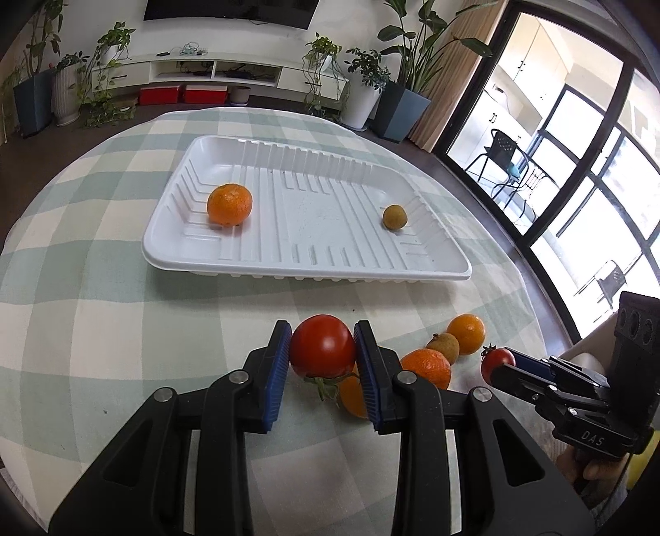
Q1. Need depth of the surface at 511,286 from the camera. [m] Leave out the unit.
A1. 0.317

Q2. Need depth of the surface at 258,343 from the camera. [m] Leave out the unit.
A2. 0.160

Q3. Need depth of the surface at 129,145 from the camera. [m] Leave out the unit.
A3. 0.251

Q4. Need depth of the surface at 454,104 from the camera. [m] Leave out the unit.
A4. 1.939

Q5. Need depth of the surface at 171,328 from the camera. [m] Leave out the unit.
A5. 0.144

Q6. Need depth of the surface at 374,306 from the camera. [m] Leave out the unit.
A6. 0.210

